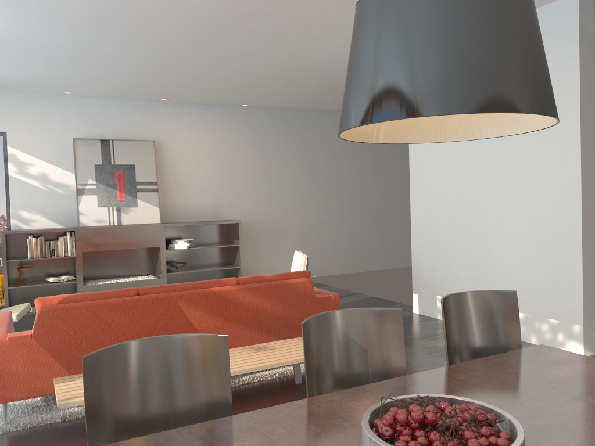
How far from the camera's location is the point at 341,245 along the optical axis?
1010cm

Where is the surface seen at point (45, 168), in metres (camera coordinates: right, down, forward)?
(-3.76, -0.75, 7.67)

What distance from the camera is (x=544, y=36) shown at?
4.70 meters

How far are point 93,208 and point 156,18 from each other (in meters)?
3.84

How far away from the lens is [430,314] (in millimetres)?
6202

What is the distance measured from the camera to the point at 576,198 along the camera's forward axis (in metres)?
4.49

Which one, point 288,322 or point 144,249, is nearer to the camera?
point 288,322

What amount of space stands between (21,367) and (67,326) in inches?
14.7

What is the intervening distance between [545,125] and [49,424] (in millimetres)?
3487

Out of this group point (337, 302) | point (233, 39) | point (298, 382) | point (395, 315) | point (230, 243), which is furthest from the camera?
point (230, 243)

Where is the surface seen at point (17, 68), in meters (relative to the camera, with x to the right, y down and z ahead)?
(-3.38, -1.81, 6.23)

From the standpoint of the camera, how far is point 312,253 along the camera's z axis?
9.80 metres

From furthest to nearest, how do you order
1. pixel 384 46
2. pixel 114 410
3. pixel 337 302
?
1. pixel 337 302
2. pixel 114 410
3. pixel 384 46

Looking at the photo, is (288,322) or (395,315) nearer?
(395,315)

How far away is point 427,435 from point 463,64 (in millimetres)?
960

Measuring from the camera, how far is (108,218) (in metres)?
7.75

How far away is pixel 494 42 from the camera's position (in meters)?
1.14

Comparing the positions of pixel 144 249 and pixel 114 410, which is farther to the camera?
pixel 144 249

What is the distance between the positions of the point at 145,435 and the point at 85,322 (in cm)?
193

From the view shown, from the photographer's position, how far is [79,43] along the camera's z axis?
17.5 feet

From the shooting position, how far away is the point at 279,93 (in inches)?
317

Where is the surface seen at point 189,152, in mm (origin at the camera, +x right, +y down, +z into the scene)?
(-1814, -1113, 8673)

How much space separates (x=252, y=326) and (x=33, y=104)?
5.60 meters
